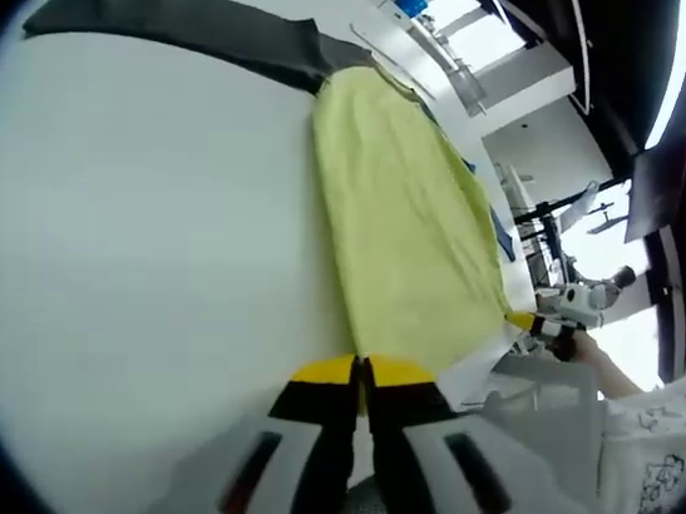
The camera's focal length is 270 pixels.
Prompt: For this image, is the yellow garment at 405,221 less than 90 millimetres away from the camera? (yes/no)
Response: No

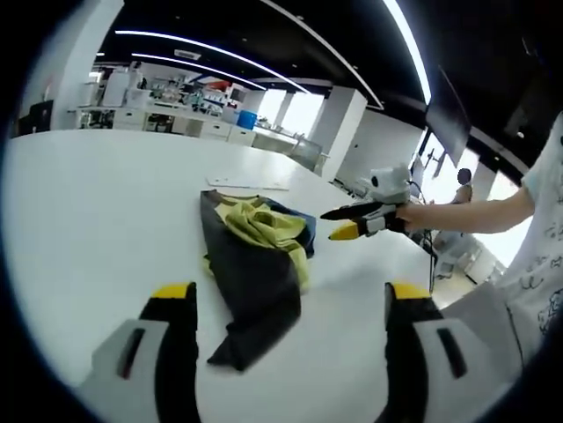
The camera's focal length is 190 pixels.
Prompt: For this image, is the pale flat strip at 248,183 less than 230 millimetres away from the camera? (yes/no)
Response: No

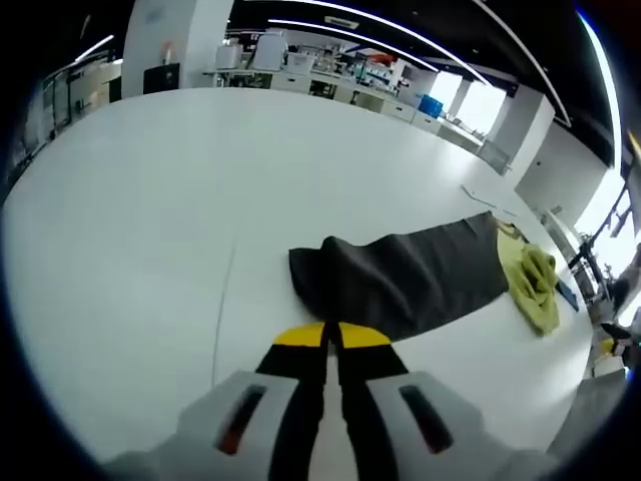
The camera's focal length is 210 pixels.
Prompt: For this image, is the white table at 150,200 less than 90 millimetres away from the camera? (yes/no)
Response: No

